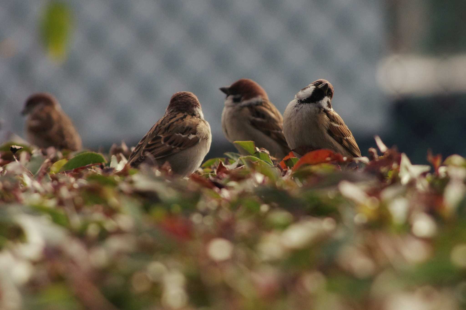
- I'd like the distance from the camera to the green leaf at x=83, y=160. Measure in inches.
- 30.6 inches
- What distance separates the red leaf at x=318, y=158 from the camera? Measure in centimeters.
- 66.7 centimeters
